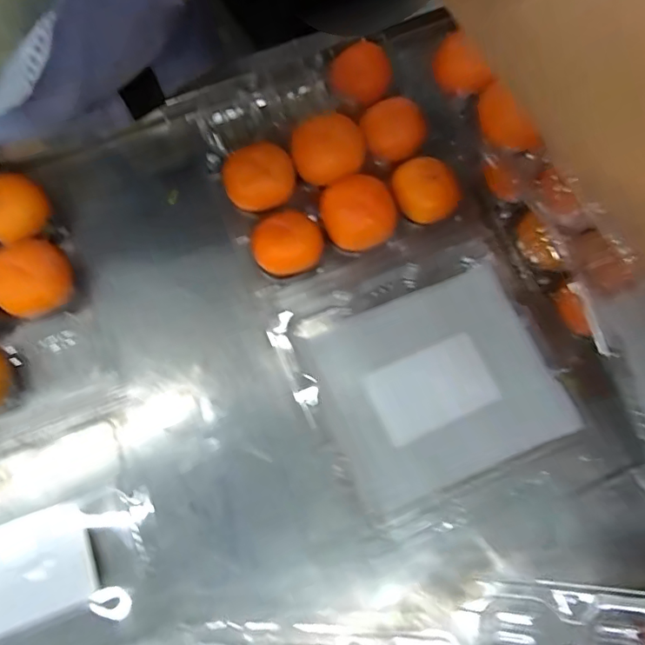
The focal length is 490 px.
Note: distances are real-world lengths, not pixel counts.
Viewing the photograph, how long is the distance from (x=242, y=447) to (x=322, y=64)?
1.141ft

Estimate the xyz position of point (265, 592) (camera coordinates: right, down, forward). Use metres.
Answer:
(-0.045, 0.204, 0.374)

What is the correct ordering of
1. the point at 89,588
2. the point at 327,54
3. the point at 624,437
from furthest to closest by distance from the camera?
1. the point at 327,54
2. the point at 624,437
3. the point at 89,588

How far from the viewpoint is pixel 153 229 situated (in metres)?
0.421

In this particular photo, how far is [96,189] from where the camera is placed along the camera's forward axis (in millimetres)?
420

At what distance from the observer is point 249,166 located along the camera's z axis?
0.385 meters

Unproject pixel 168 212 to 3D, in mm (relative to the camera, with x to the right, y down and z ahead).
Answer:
(-141, -99, 428)

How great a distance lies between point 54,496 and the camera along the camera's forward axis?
37.0cm

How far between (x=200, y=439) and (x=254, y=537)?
86 mm

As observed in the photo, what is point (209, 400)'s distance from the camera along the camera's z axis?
0.399m

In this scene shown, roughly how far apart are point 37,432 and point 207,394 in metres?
0.137

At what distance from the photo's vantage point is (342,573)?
0.376 metres

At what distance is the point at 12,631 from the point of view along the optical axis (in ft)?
1.112

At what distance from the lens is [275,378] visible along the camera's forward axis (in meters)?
0.406

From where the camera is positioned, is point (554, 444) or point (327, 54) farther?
point (327, 54)

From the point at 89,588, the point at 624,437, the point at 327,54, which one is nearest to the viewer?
the point at 89,588

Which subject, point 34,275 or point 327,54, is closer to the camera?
point 34,275

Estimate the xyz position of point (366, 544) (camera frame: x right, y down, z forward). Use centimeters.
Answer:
(3.1, 16.7, 37.7)

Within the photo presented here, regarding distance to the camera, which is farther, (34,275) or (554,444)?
(554,444)

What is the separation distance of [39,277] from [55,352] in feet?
0.217

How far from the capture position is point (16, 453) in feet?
1.223

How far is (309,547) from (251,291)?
0.208m

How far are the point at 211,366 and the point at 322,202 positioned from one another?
0.538ft
